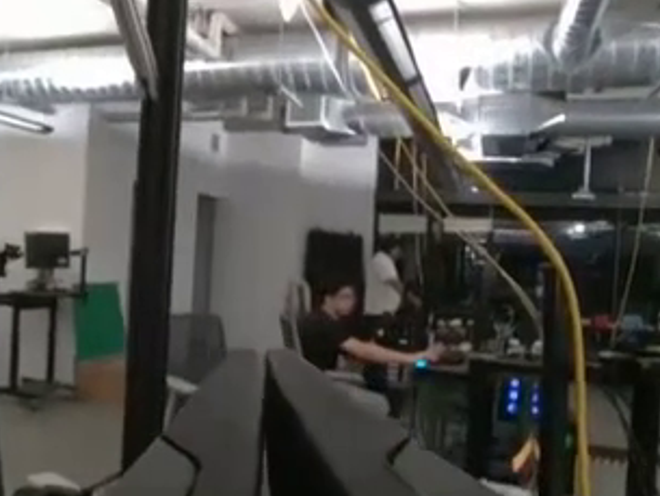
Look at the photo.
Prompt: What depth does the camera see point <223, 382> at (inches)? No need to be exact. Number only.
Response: 3

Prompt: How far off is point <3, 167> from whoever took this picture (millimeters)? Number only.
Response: 5009

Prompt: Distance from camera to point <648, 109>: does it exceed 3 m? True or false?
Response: True.

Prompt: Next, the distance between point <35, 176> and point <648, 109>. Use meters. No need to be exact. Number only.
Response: 4.28

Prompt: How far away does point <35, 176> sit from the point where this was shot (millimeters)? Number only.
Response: 5056

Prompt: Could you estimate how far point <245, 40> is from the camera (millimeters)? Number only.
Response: 4835

